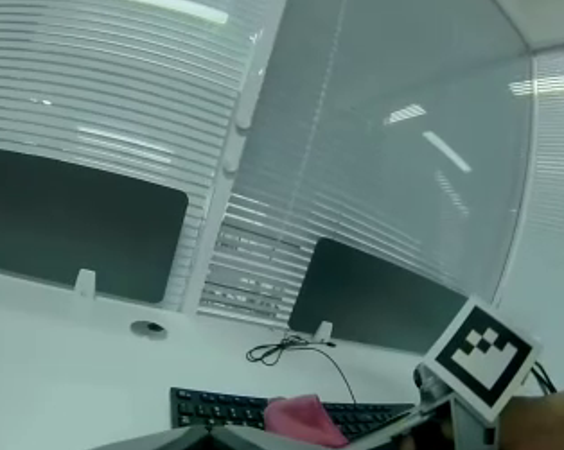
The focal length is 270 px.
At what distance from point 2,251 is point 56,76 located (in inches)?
15.10

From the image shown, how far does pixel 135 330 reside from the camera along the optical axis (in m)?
0.382

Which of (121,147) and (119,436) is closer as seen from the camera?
(119,436)

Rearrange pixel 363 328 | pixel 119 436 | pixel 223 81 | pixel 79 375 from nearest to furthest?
1. pixel 119 436
2. pixel 79 375
3. pixel 223 81
4. pixel 363 328

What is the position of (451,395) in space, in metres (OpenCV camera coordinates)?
(0.122, 0.104, 0.155)

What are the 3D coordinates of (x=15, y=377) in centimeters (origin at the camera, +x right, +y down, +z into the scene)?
(-27.7, 14.9, 16.4)

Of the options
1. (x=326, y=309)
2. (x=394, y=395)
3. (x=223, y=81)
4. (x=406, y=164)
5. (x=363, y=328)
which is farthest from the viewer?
(x=406, y=164)

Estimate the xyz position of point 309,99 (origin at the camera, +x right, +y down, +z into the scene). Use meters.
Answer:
(0.074, -0.302, 0.673)

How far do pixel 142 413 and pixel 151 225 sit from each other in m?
0.356

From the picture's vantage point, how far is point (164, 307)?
0.529m

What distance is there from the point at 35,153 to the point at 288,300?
0.671m

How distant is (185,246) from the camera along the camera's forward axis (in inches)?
21.92

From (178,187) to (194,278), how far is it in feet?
0.657

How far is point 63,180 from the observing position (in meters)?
0.405

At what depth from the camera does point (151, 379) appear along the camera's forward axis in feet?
0.911

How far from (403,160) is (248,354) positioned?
2.235 ft

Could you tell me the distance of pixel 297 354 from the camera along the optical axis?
1.775 ft

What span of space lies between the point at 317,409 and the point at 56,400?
26.7cm

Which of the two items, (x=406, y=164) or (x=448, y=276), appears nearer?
(x=406, y=164)

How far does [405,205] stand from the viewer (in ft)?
2.692

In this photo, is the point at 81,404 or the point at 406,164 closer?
the point at 81,404

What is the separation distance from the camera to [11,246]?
361mm

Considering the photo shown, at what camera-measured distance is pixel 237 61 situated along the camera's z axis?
597 millimetres
